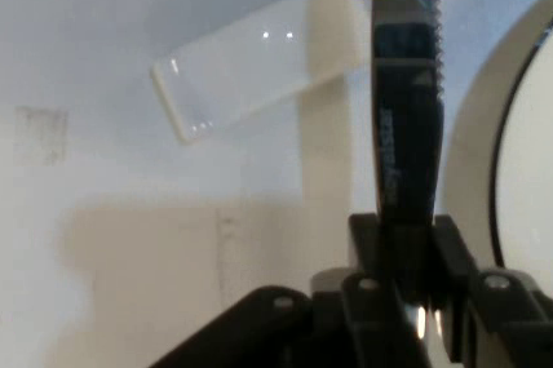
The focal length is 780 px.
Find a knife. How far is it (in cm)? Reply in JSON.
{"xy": [408, 111], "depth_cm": 16.5}
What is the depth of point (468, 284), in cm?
14.2
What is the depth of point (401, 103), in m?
0.165
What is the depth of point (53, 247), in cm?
28.0
